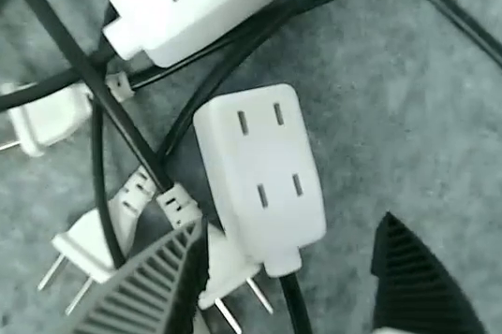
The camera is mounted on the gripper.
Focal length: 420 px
The longest measurement of the white connector block at column 252, row 137 is around 5.6 cm.
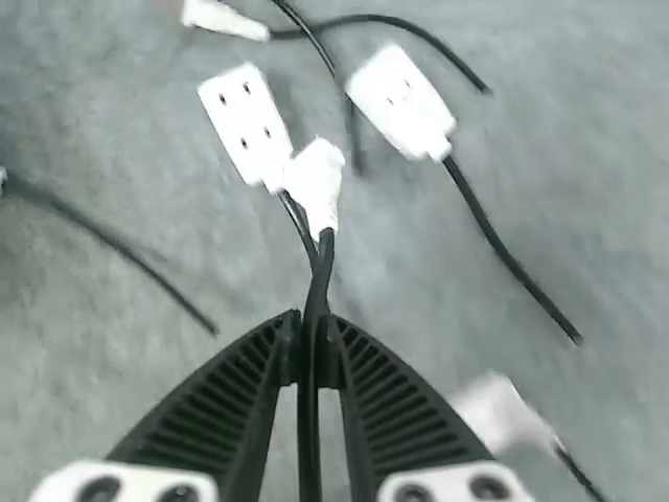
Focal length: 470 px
The longest measurement of the white outlet socket block at column 391, row 91 is around 6.1 cm.
